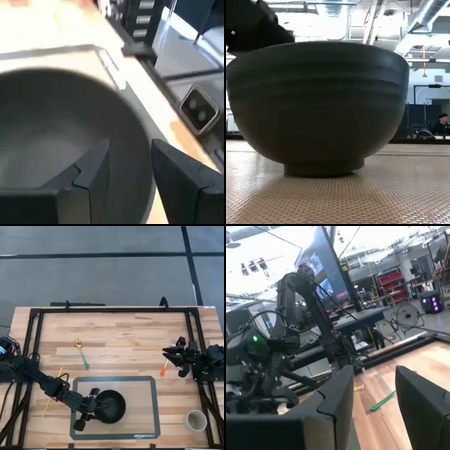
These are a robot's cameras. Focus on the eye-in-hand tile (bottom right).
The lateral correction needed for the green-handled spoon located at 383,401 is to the right.
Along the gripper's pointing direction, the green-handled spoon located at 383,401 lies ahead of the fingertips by 0.326 m.
